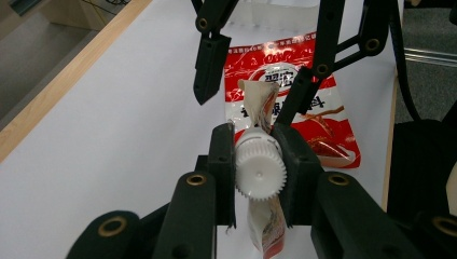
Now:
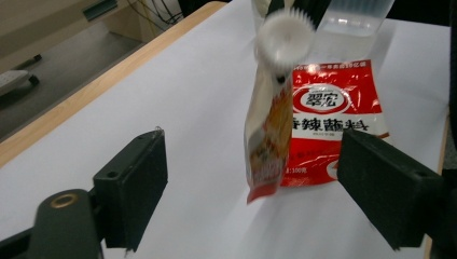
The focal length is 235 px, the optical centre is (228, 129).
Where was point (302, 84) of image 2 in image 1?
[258, 66]
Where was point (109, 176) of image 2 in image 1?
on the gripper
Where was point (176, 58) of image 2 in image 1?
[124, 56]
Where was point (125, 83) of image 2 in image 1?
[74, 93]
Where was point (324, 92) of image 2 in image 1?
[280, 71]
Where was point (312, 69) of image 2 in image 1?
[265, 48]
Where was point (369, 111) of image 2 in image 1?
[323, 86]
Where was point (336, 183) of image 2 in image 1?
hidden
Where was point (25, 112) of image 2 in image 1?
out of view
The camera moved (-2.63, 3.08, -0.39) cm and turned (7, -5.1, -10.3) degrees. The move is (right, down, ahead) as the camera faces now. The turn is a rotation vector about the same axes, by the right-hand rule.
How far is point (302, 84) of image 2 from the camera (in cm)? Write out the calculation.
In image 1: (258, 66)
Lens distortion: small
Corrected for the turn = (258, 66) rotated by (-7, 5.1, 10.3) degrees = (287, 103)
Disparity in y = 103 - 84 = 19 px
Pixels from centre = 103 - 129 = -26 px
Depth = (focal length * move down - pixels from centre * move ahead) / disparity = (235 * 3.08 - (-26) * (-0.39)) / 19 = (723.8 - 10.14) / 19 = 713.66 / 19 = 37.6 cm
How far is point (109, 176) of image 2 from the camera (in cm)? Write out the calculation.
In image 1: it moves with the camera, so can't triangulate
Depth ≈ 6.8 cm
